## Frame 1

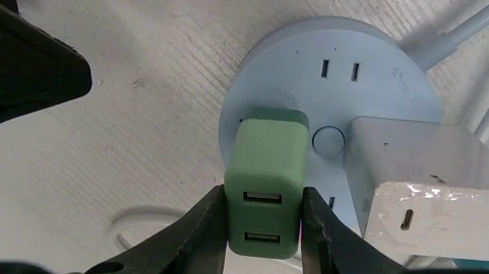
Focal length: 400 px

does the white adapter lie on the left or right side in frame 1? right
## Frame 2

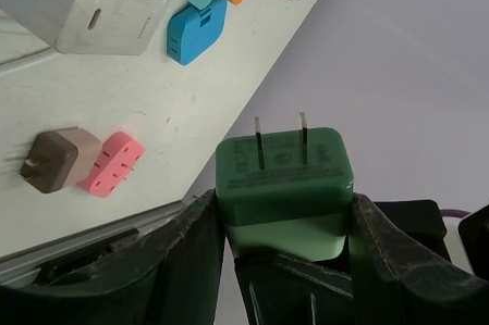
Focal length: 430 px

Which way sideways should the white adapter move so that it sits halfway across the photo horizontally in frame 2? right
